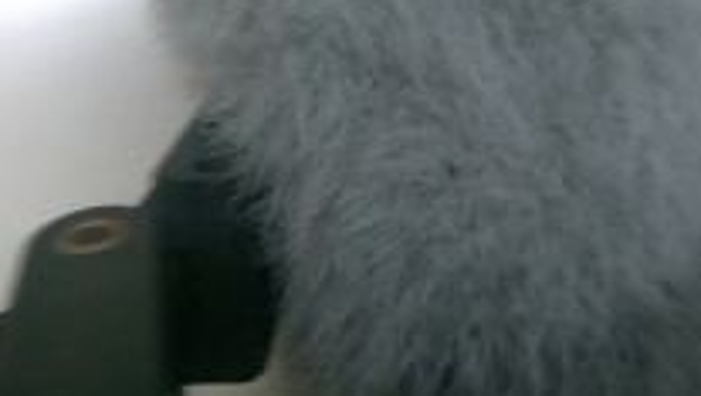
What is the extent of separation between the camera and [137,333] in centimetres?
6.6

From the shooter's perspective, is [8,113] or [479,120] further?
[8,113]

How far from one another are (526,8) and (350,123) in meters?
0.021

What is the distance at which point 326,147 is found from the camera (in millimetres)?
75

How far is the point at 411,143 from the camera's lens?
2.87 inches

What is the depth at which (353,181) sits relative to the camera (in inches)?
2.94

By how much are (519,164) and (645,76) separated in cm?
1.6

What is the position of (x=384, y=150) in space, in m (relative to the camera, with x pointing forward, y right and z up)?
(0.074, 0.004, 0.005)

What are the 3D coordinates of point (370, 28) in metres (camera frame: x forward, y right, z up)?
(0.072, 0.002, 0.017)

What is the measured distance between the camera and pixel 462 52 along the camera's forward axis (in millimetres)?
72

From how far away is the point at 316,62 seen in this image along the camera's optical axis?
74 millimetres

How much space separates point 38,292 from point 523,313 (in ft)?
0.148

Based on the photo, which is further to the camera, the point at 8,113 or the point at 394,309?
the point at 8,113

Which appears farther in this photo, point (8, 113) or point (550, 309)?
point (8, 113)

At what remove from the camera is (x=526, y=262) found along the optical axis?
0.238 feet

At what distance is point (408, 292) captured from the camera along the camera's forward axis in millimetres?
75

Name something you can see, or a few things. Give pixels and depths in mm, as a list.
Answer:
- grey roll [469,52]: 72 mm
